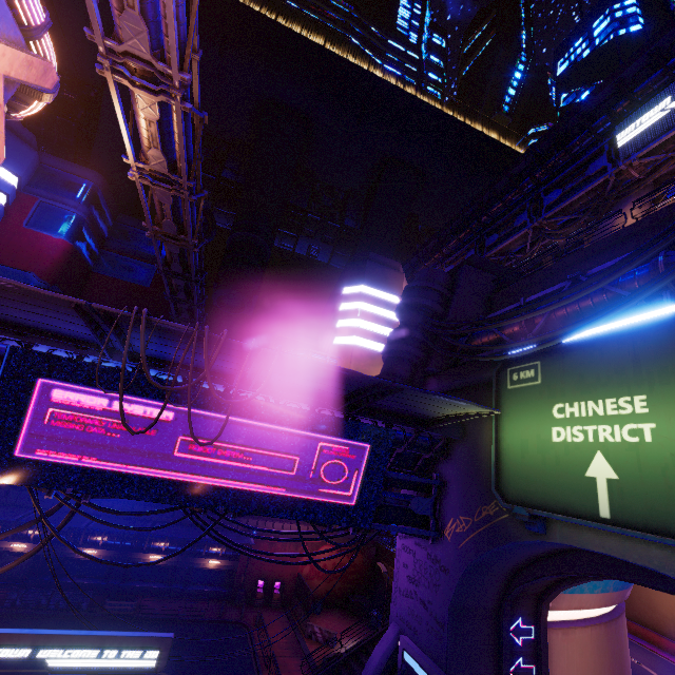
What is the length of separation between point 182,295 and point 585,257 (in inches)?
1068

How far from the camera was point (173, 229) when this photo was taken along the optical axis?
1898cm

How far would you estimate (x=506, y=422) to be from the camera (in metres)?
13.1

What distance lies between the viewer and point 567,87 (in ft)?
230

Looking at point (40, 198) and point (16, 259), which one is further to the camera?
point (40, 198)

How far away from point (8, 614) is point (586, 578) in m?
35.0

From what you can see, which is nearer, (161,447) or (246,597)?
(161,447)

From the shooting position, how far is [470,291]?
2094 cm

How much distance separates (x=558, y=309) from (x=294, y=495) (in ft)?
42.1

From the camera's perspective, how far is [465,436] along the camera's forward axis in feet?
52.1

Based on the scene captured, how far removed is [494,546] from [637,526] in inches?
223

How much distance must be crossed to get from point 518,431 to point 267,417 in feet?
30.9

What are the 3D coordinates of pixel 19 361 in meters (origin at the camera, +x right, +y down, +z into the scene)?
(-10.22, 0.76, 10.85)

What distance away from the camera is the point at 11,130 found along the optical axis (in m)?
36.9

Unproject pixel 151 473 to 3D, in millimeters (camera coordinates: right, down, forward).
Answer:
(-6619, 4819, 12000)

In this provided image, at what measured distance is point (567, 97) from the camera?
70.4m

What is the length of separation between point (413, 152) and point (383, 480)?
6777 cm

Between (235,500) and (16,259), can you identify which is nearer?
(235,500)

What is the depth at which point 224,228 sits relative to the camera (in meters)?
69.2

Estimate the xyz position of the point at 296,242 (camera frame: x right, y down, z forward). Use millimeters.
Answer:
(-8820, -20734, 73312)

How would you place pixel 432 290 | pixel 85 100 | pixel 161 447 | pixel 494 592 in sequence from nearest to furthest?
pixel 161 447
pixel 494 592
pixel 432 290
pixel 85 100

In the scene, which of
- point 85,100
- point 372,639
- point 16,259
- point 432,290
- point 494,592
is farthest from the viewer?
point 85,100

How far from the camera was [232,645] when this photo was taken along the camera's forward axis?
79.0 feet
